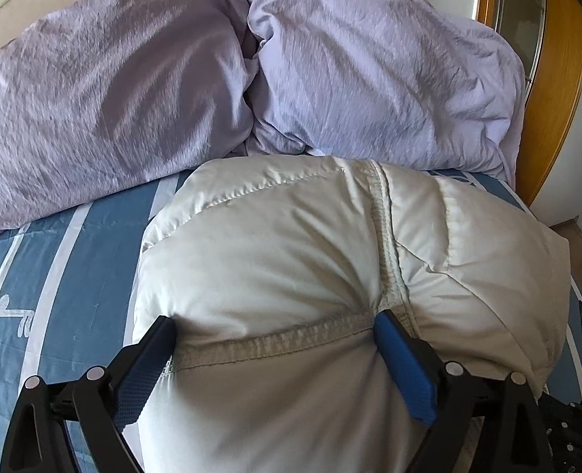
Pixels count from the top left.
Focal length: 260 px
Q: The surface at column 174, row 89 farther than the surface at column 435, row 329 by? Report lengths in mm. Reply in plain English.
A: Around 148 mm, I think.
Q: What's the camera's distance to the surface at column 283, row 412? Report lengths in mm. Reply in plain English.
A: The camera is 80 mm from the surface at column 283, row 412.
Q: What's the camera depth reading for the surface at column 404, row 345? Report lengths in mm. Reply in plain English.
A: It's 85 mm away.
